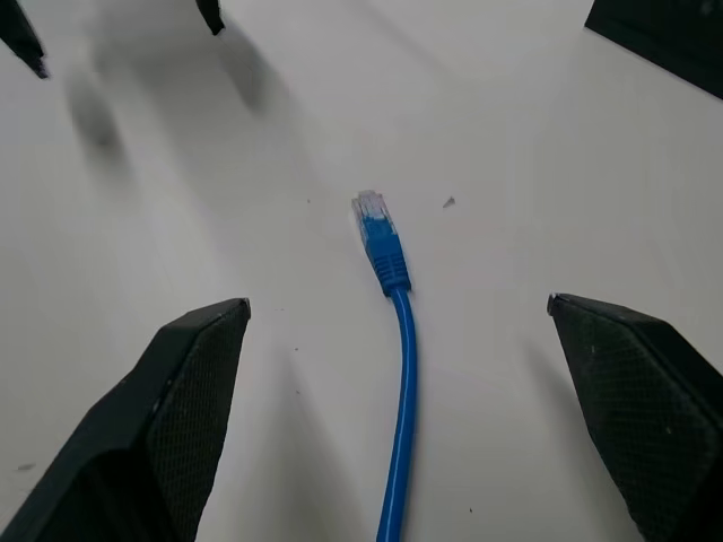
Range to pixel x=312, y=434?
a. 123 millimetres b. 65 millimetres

a

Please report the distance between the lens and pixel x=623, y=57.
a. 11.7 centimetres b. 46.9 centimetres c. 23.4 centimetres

c

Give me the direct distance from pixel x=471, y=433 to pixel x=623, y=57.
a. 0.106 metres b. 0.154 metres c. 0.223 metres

c

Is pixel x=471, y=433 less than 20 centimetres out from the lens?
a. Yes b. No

a

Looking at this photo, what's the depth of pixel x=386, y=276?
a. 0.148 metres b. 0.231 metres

a

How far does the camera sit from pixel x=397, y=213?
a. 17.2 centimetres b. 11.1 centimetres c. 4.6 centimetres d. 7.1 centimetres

a

